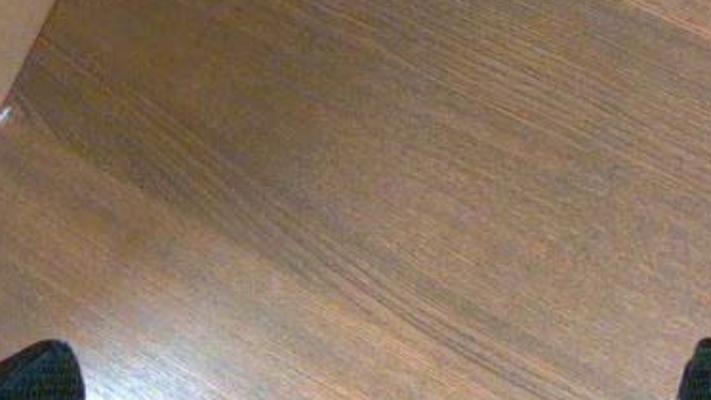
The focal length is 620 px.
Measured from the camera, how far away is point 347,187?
0.45 metres

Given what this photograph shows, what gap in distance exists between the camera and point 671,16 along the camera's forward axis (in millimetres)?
407

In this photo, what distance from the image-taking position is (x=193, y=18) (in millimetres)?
486

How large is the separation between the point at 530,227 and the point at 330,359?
6.59 inches

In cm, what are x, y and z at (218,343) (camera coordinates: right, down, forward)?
(-9.9, 10.4, 46.6)

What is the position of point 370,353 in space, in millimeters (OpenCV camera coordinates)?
(11, 106, 441)

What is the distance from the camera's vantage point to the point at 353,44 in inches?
17.95

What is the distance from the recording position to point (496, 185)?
1.403 ft

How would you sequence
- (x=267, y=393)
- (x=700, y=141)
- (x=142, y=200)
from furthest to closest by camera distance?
(x=142, y=200) → (x=267, y=393) → (x=700, y=141)

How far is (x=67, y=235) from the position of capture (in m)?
0.50

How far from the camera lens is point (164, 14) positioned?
492mm

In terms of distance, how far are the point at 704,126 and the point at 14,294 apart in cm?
52.8

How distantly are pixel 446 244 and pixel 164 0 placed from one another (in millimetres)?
294

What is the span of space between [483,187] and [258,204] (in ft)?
0.54

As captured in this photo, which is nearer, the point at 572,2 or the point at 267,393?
the point at 572,2

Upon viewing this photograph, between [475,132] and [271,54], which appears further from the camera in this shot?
[271,54]

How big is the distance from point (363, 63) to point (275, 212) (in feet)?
0.42

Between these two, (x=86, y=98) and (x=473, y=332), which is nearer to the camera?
(x=473, y=332)

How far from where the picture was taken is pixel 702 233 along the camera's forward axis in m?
0.40

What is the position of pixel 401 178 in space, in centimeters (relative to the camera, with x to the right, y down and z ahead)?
(3.3, -1.6, 44.3)

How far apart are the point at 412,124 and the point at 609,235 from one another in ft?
0.51

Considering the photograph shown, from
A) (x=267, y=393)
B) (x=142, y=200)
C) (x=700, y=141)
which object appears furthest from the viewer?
(x=142, y=200)

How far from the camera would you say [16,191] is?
512 millimetres
